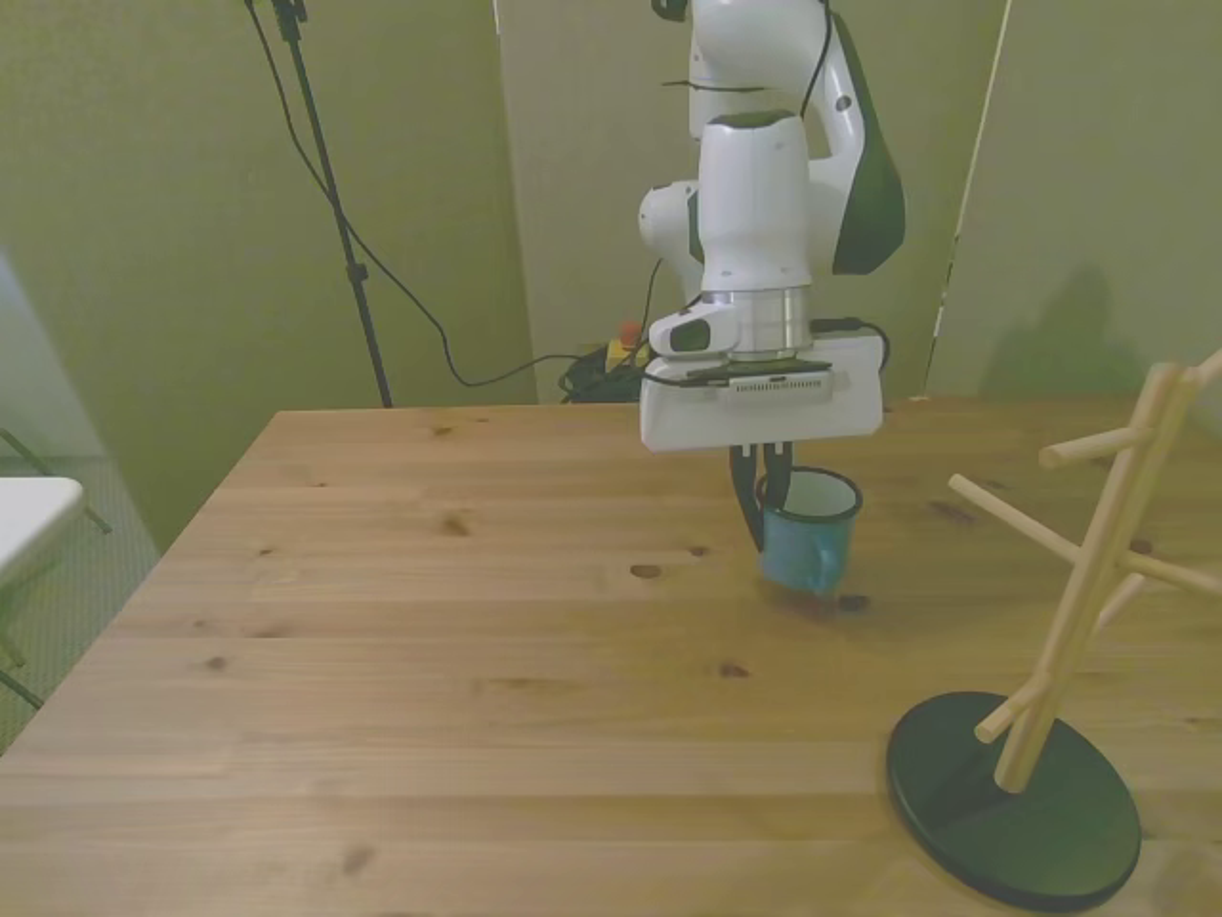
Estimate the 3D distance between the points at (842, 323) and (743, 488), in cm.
15.5
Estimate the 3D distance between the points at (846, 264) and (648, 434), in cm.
22.5
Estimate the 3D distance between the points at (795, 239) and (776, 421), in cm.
14.2
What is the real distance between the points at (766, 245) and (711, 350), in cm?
8.6
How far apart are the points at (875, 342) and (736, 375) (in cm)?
11.9
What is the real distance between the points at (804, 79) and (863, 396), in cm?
31.3
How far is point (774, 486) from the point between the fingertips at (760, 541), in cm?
5.5
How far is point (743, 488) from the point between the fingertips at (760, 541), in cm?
5.7
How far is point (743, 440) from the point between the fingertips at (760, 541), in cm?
9.9
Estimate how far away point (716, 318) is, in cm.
57.1
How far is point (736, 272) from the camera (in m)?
0.563
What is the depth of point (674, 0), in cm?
83.5
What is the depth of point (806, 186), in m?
0.558
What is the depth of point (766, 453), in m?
0.626
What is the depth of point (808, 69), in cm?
68.2
